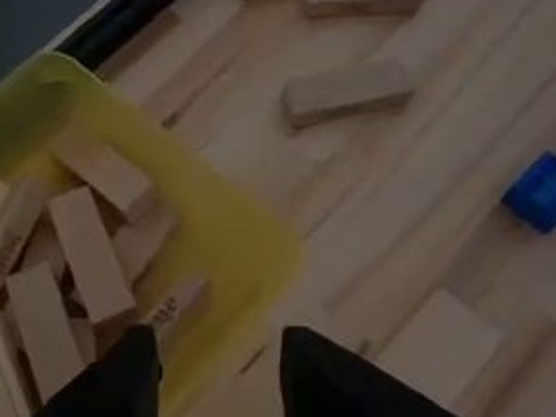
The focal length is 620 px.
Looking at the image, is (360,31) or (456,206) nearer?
(456,206)

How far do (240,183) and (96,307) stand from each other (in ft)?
0.399

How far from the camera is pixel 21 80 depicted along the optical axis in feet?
1.054

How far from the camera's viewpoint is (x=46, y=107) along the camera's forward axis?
348mm

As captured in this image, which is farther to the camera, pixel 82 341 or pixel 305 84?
pixel 305 84

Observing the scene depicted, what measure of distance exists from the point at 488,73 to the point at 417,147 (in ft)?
0.244

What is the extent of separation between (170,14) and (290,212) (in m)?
0.168

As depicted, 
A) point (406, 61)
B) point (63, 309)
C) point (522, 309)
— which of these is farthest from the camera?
point (406, 61)

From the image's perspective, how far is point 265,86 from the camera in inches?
16.07

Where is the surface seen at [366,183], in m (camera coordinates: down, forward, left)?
(-0.014, 0.384, -0.051)

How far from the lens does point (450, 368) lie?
33.9 cm

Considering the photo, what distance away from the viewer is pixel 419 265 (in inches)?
14.32

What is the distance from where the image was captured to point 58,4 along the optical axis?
59.02 inches

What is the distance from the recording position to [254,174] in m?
0.379

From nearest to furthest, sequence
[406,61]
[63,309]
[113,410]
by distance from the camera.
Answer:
1. [113,410]
2. [63,309]
3. [406,61]

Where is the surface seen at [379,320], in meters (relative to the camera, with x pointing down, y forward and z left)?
(0.062, 0.347, -0.054)

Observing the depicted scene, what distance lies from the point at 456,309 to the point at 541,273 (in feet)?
0.177

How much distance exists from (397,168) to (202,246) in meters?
0.128

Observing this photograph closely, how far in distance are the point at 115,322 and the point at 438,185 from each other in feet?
0.677

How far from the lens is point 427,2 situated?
1.475 feet

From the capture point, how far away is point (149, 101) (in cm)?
39.5

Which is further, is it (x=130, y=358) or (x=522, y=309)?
(x=522, y=309)

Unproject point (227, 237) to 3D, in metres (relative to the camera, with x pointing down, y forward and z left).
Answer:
(0.016, 0.346, 0.029)
